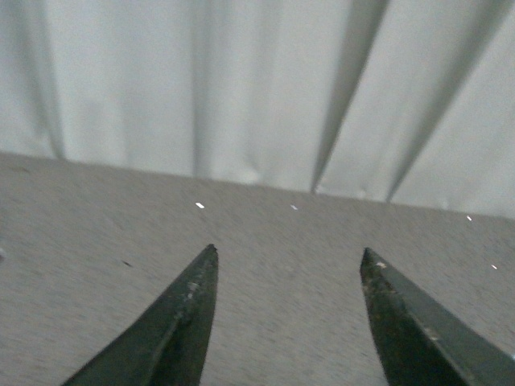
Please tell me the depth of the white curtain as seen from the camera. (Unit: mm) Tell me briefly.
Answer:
About 431 mm from the camera.
